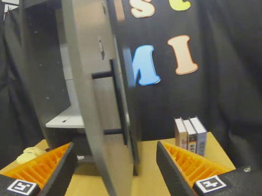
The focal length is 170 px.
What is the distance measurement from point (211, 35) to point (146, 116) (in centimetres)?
72.5

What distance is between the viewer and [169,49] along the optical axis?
1.028 meters

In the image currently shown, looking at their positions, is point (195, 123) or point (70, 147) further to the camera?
point (195, 123)

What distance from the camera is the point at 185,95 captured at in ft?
3.425

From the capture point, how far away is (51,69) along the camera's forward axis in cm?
72.7

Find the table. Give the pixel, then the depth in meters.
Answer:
[145,195], 0.512 meters

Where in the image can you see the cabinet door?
(99, 85)

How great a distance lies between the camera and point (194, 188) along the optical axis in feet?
0.270

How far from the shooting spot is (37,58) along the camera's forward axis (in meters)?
0.621

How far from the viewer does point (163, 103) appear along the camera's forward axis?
107.4 centimetres

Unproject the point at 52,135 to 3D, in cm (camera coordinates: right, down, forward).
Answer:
(-33.6, 19.8, 68.7)

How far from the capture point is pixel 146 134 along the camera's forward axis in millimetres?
1119

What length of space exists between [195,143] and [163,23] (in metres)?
0.868

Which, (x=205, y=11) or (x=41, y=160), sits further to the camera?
(x=205, y=11)

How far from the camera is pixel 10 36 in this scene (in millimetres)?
1067

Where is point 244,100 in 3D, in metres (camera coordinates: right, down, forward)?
(0.627, 0.047, 0.812)

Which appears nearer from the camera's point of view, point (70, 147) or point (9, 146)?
point (70, 147)

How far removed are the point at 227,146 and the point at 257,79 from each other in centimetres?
49.6

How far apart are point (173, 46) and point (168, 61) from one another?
11.8 centimetres
